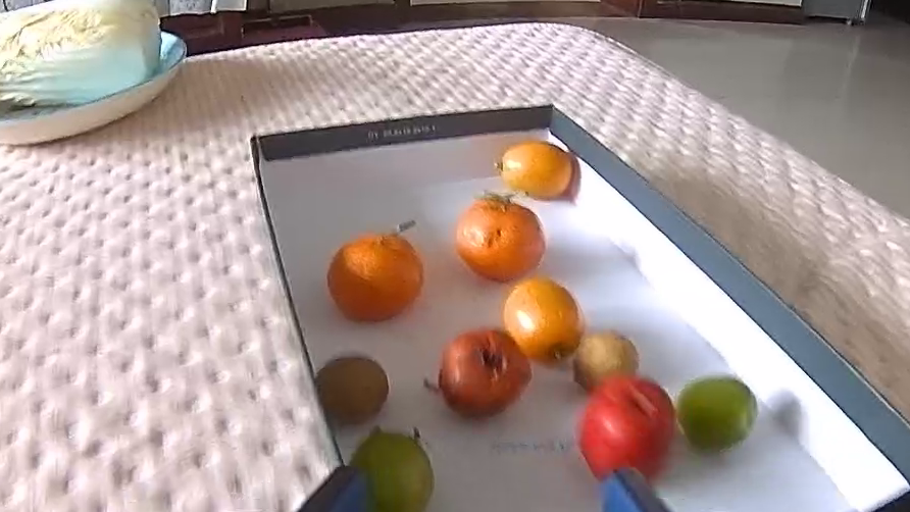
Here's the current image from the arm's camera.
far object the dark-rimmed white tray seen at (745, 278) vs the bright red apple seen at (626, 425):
The dark-rimmed white tray
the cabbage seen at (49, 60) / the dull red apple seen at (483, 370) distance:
413 mm
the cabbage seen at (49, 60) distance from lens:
453 mm
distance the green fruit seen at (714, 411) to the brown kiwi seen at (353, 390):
125 mm
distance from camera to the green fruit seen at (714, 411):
256 mm
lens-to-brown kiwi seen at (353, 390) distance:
258 mm
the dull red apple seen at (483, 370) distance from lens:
255 mm
